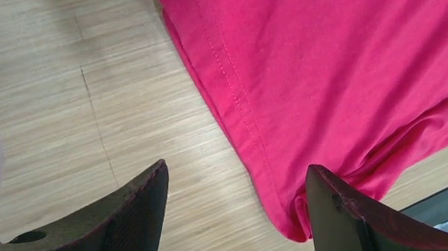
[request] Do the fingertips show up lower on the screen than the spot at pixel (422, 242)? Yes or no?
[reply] no
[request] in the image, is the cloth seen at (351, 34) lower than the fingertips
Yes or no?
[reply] no
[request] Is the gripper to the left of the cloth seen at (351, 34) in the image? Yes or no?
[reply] yes
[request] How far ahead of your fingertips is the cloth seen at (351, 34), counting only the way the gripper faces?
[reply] 0.099 metres
